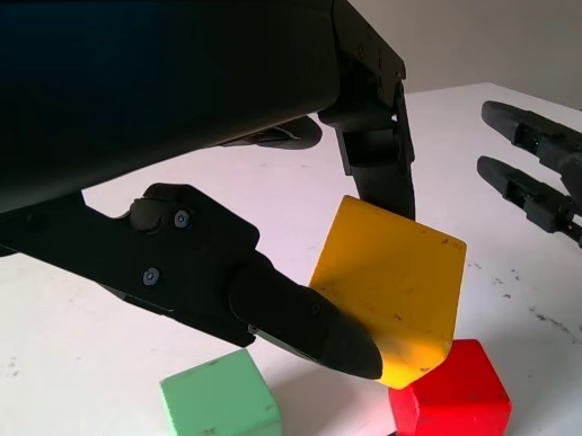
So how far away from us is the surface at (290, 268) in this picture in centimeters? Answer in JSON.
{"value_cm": 38.6}
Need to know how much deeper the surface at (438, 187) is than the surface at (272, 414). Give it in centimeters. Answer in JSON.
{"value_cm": 29.8}
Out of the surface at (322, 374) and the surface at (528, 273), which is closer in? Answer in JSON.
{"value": "surface at (322, 374)"}
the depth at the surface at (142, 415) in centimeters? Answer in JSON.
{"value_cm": 27.3}
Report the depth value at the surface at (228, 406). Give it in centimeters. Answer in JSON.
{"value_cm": 21.7}
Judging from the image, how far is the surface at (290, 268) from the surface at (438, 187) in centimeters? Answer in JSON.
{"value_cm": 22.9}
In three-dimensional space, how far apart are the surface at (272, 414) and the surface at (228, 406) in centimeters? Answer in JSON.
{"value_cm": 2.2}
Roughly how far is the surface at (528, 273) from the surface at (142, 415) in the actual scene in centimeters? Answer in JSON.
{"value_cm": 32.7}
